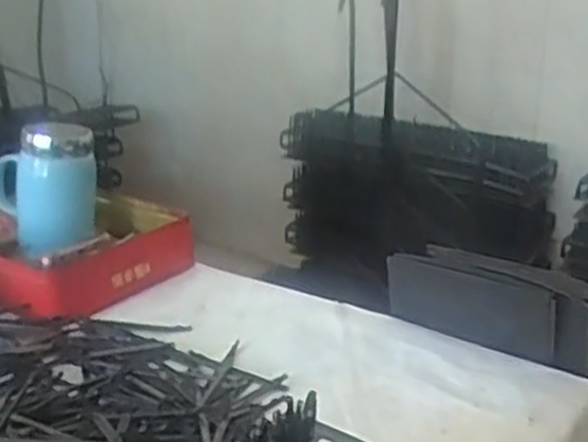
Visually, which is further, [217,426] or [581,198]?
[581,198]

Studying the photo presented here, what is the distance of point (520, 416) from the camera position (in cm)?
59.4

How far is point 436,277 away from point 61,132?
1.431 ft

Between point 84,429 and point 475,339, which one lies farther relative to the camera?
point 475,339

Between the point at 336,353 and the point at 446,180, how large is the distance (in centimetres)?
102.0

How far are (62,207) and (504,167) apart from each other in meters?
0.959

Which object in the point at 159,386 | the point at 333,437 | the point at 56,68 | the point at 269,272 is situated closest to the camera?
the point at 333,437

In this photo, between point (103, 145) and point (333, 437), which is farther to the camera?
point (103, 145)

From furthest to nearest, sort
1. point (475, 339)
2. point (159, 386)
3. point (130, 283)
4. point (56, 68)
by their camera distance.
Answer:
point (56, 68)
point (130, 283)
point (475, 339)
point (159, 386)

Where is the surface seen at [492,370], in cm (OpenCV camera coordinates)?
(16.1, 12.1, 65.6)

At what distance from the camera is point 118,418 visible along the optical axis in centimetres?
55.1

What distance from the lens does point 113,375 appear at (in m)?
0.638

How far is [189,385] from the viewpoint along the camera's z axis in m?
0.625

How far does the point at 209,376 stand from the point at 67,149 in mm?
348

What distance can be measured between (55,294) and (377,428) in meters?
0.324

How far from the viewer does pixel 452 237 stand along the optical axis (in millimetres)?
1667

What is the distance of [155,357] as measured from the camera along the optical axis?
67.4cm

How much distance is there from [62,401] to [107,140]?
5.040ft

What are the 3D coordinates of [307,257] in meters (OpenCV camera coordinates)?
(0.032, 0.085, 1.873)

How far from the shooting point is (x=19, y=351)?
67.1 cm

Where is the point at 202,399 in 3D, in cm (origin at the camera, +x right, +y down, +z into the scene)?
(-6.9, 13.5, 60.3)

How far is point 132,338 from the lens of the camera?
709 millimetres

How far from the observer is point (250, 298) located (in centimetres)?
78.0
